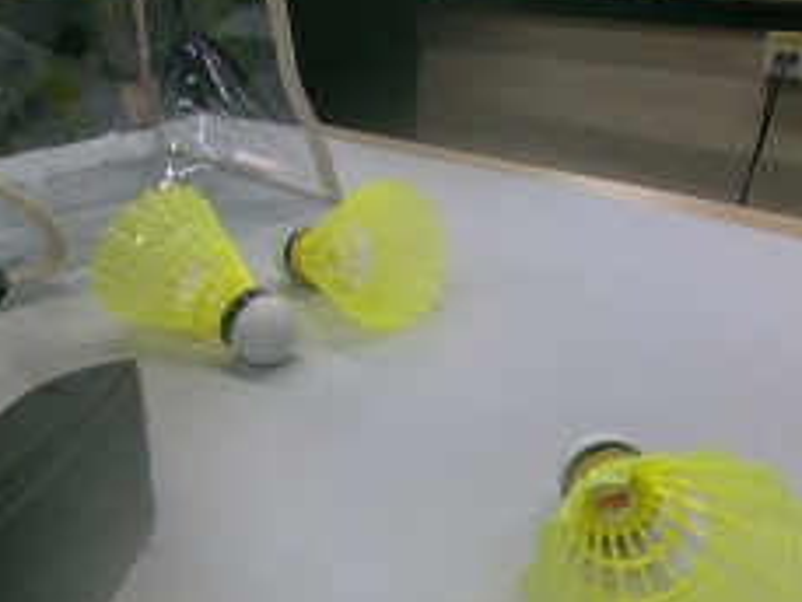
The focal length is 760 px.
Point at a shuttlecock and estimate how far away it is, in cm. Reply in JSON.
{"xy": [169, 274], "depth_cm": 29.4}
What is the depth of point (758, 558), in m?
0.175
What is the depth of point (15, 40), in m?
0.325
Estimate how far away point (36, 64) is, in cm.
33.8
